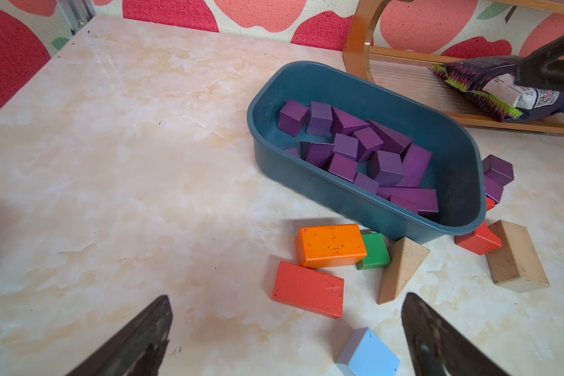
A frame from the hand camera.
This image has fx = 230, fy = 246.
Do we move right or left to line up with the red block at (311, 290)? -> right
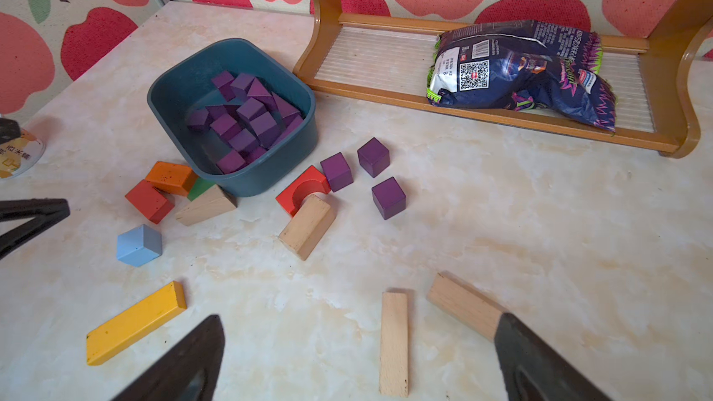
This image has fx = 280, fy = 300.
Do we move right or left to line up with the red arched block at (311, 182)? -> left
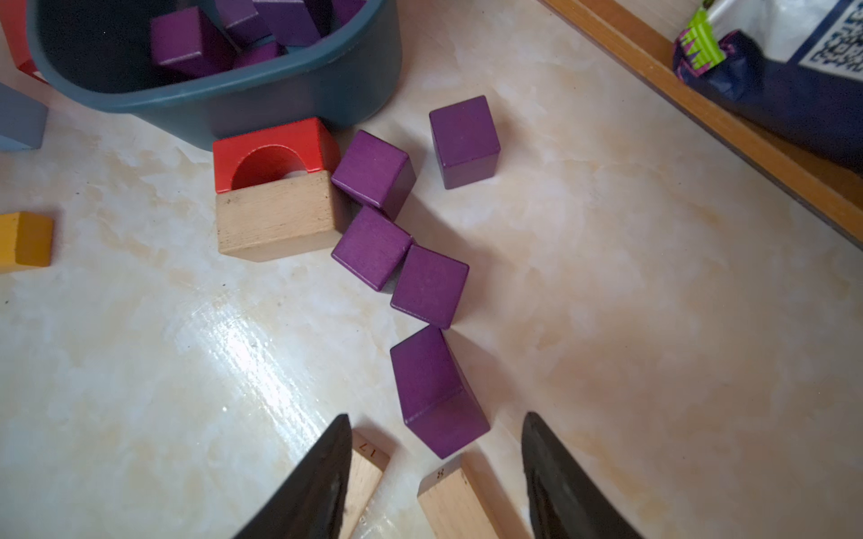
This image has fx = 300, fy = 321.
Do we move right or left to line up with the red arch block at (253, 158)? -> left
